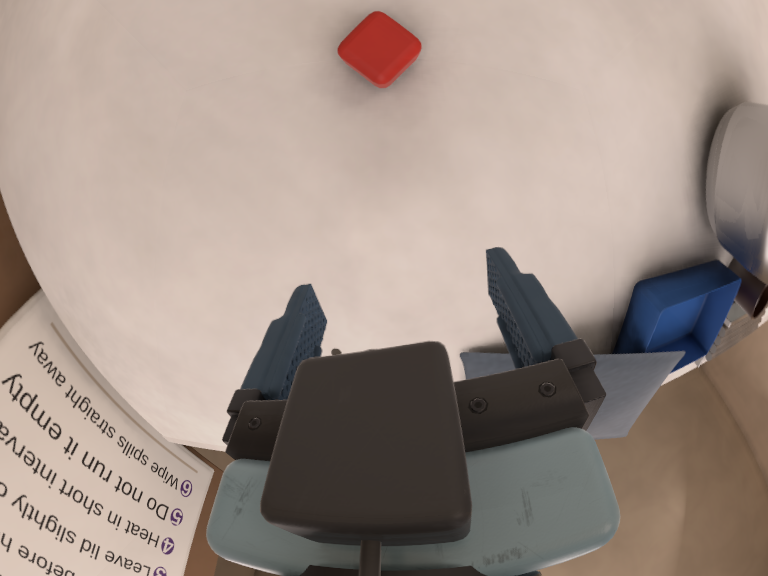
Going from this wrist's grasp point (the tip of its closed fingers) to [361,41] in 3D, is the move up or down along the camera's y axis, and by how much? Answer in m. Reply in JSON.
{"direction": "up", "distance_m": 0.154}

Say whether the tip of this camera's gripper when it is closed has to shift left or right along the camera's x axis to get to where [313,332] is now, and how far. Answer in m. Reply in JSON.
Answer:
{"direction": "left", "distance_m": 0.046}

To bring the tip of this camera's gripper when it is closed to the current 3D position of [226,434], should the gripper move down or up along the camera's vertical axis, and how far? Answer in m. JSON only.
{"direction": "down", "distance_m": 0.050}

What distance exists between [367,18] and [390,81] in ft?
0.158

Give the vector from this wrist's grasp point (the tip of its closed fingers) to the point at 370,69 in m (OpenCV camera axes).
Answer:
(-0.018, -0.138, -0.009)

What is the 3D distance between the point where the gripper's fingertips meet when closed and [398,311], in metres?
0.145

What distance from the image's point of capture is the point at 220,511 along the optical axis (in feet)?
0.158

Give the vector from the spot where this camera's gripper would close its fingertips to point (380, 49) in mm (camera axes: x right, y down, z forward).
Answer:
(-11, -149, -18)

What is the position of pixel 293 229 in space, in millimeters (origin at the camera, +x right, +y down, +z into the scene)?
(-82, -53, 254)

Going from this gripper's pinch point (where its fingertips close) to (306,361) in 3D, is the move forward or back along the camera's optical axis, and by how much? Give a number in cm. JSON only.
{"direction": "back", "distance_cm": 10.0}

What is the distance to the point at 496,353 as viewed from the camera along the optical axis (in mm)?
316

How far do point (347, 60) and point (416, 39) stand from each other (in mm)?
46

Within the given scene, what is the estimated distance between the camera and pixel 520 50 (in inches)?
6.27

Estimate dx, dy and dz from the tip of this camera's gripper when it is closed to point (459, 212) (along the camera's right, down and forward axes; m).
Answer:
(0.056, -0.065, 0.083)

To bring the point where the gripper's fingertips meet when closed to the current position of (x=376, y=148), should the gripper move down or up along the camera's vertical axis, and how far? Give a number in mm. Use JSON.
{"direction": "up", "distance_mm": 110}

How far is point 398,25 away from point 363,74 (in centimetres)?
4.2

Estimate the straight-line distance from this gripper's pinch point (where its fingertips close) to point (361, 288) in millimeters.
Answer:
133

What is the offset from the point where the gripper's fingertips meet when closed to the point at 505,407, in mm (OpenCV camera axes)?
(19, 28, -98)

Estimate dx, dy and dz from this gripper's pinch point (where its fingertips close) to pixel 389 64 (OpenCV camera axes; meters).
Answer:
(-0.006, -0.140, -0.012)

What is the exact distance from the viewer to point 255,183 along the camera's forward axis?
0.229m
